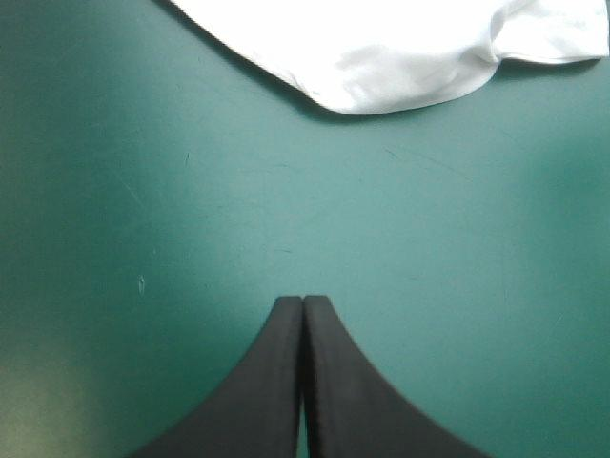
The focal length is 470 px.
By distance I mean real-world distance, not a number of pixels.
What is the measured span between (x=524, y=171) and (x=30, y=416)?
0.913 ft

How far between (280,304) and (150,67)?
198 millimetres

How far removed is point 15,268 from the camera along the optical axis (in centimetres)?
22.5

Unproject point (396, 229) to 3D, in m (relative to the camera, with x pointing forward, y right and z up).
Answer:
(0.253, 0.051, -0.013)

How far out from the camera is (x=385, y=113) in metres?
0.272

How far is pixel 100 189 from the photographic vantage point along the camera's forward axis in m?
0.240

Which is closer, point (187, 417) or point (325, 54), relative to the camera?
point (187, 417)

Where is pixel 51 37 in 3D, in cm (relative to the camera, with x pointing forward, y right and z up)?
(25.8, -13.5, 9.1)

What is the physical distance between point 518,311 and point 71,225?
23.2 cm

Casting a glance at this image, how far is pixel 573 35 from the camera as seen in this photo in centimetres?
29.6

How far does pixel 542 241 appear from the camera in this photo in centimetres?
26.1

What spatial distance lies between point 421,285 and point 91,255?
0.167 metres

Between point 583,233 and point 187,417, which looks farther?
point 583,233

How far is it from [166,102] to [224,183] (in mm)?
56

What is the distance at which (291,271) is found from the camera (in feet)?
0.788

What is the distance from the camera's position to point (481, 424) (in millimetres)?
232

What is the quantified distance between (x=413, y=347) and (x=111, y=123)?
0.194 metres

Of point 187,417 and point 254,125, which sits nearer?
point 187,417

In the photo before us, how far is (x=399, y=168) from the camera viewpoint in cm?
26.3

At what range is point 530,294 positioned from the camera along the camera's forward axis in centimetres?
25.2

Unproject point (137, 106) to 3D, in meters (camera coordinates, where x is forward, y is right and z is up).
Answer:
(0.254, -0.088, 0.053)
